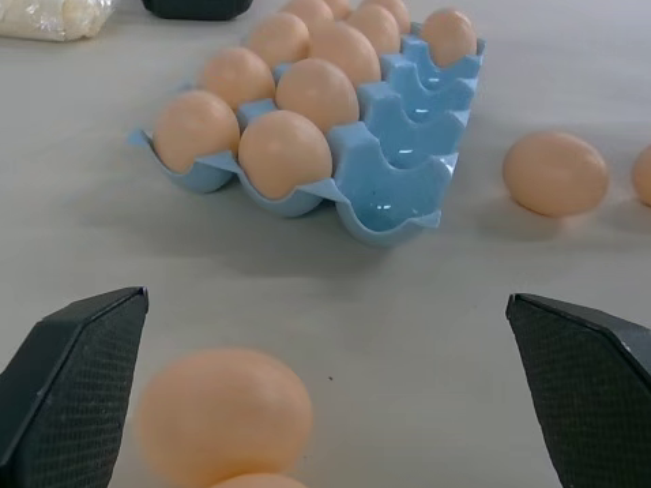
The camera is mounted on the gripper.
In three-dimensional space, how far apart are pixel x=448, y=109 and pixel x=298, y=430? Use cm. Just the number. 22.0
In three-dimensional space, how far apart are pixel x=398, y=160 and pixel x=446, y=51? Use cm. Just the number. 11.7
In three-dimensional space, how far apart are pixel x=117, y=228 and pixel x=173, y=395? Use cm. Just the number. 12.4
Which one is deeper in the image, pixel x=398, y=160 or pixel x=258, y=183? pixel x=398, y=160
